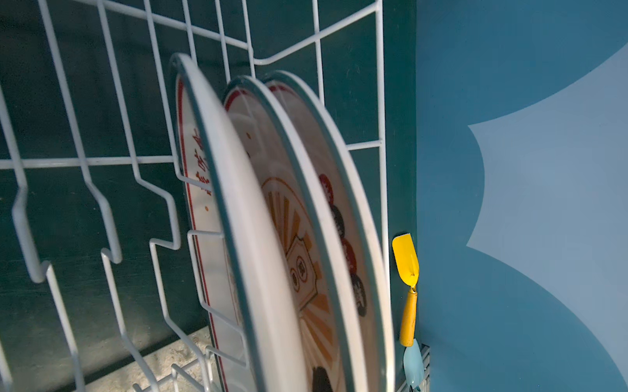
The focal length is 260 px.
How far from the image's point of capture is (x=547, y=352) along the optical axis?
1.519 ft

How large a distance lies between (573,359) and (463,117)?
43.2 cm

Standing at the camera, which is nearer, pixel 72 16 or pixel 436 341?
pixel 72 16

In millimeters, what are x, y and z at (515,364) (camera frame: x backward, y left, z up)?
(-494, -394, -308)

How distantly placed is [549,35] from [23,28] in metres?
0.588

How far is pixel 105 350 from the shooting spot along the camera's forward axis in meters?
0.160

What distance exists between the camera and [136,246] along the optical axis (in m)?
0.176

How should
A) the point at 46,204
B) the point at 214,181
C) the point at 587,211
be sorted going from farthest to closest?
the point at 587,211 → the point at 46,204 → the point at 214,181

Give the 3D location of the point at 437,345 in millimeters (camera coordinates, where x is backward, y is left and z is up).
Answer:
(-586, -286, -326)

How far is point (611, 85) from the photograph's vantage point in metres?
0.401

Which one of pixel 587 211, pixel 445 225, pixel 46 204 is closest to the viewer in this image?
pixel 46 204

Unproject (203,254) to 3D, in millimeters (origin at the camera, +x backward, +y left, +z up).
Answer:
(-186, 82, -41)

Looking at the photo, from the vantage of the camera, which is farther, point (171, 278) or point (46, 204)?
point (171, 278)

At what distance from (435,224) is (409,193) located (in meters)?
0.108

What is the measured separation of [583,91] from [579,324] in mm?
339

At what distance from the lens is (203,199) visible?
0.171m

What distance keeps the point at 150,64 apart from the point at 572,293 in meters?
0.638

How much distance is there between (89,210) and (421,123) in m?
0.546

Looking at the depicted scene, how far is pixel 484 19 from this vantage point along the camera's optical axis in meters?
0.479

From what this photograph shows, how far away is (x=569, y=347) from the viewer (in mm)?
444

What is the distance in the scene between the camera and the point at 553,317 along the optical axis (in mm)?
454

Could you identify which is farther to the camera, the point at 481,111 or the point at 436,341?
the point at 436,341

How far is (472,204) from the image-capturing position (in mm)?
514
